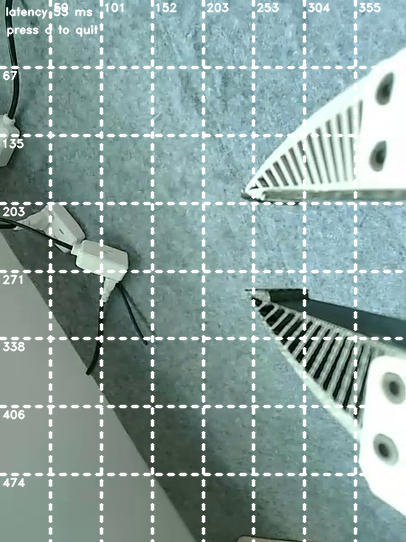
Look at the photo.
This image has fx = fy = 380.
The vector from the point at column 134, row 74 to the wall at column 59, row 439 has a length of 41.6 centimetres.
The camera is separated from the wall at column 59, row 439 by 46.9 centimetres.
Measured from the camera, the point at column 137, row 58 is 33.2 centimetres away.
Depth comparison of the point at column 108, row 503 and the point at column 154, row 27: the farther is the point at column 108, row 503.
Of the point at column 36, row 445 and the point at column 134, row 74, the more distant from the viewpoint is the point at column 36, row 445.
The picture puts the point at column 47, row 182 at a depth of 42.1 centimetres.
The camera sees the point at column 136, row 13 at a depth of 31.9 centimetres.
